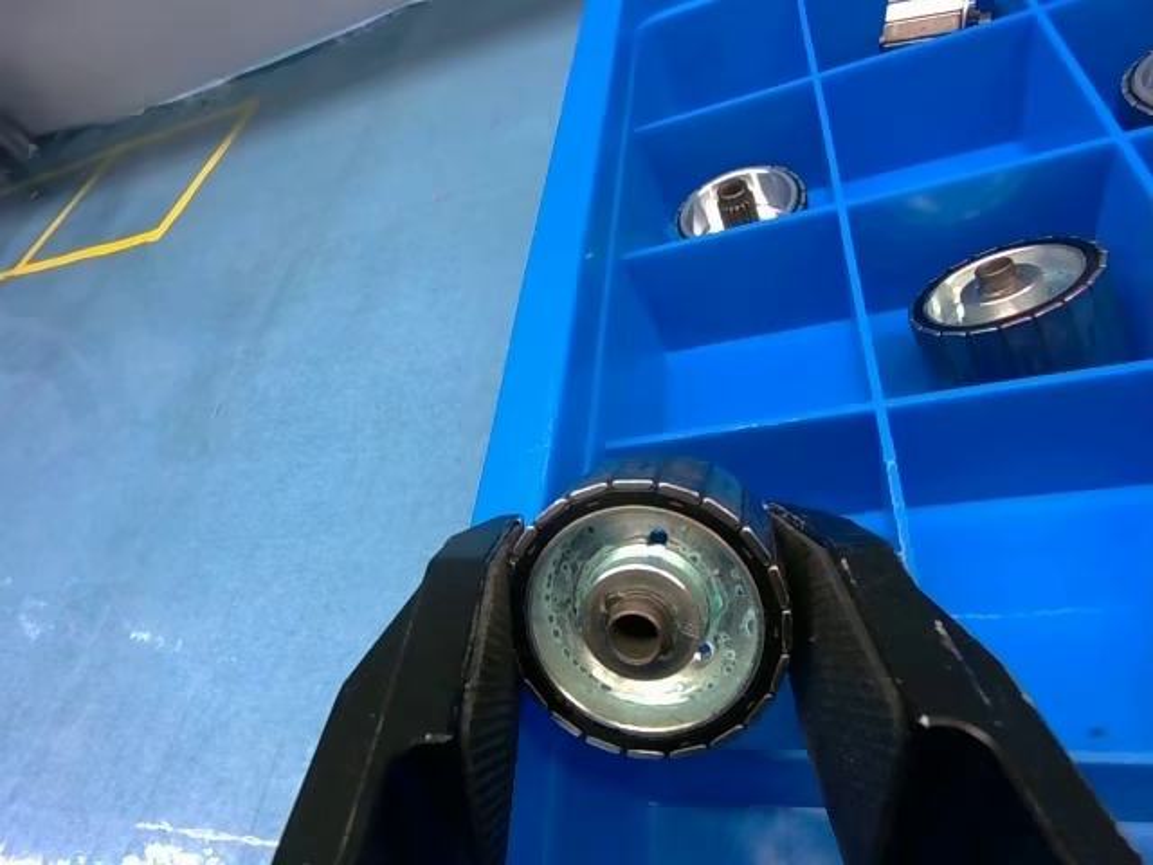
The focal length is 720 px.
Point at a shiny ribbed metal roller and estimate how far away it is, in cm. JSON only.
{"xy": [654, 617], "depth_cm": 9.0}
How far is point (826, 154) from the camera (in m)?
0.18
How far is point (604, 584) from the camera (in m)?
0.09
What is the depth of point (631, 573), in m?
0.09
